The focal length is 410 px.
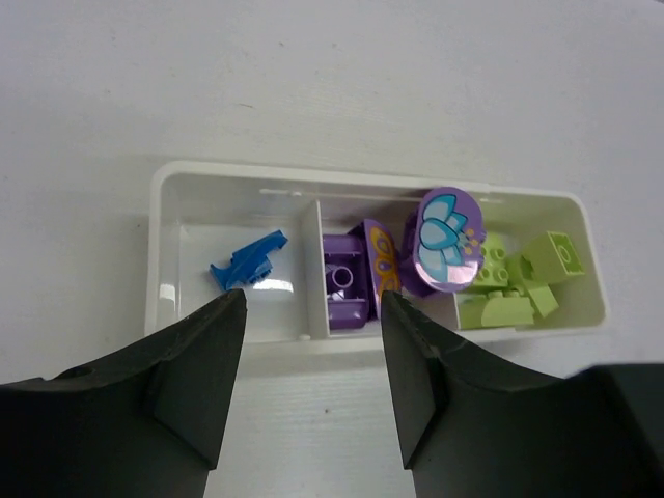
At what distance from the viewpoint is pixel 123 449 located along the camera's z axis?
63 mm

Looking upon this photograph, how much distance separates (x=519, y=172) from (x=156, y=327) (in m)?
0.323

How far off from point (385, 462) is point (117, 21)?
0.346 meters

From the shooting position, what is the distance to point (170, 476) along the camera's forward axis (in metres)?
0.081

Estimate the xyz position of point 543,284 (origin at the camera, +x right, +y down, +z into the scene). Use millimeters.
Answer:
(151, 22, 292)

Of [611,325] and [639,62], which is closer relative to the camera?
[611,325]

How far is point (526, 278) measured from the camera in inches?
11.40

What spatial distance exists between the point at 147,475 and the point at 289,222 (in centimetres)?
20.7

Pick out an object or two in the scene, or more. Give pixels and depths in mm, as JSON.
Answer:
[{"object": "purple brick", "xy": [346, 282], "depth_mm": 253}]

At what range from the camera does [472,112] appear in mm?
363

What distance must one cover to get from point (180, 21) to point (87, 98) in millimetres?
90

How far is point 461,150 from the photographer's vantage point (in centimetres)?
34.6

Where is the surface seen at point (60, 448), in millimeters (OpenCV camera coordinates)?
(-36, 25, 53)

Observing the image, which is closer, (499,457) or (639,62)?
(499,457)

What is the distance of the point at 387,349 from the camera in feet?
0.454

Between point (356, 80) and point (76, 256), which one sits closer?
point (76, 256)

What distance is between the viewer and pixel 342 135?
311 millimetres

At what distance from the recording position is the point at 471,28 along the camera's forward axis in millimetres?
393
